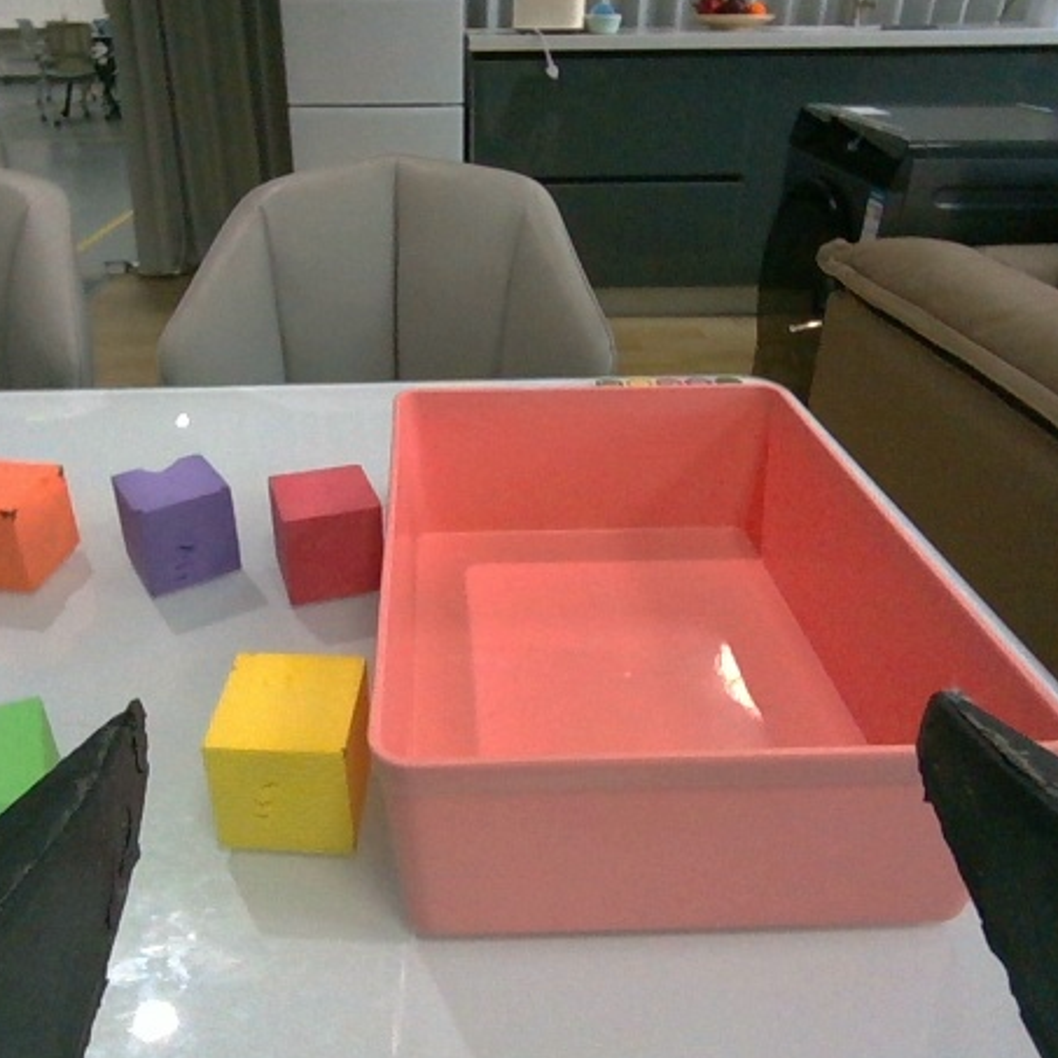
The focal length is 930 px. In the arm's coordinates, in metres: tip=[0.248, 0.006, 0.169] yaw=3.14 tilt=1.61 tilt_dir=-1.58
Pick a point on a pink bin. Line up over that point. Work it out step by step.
Pink bin: pixel (655, 844)
Where the gripper would land: below the image
Offset right in the image ~ 0.072 m
Offset up in the image ~ 0.164 m
Image right, in the arm's axes = (cos(yaw), sin(yaw)) = (cos(3.14), sin(3.14)) = (-1.000, 0.002)
Image up, in the arm's axes = (-sin(yaw), cos(yaw)) = (-0.002, -1.000)
Move = offset right * image right + offset up * image up = 0.072 * (-1.000, 0.002) + 0.164 * (-0.002, -1.000) = (-0.072, -0.164) m
Goal = tip + move = (0.248, 0.006) + (-0.072, -0.164) = (0.176, -0.158) m
Distance to move = sqrt((-0.072)**2 + (-0.164)**2) = 0.179 m
Lined up before moving (within 0.02 m)? 0.179 >= 0.02, so no
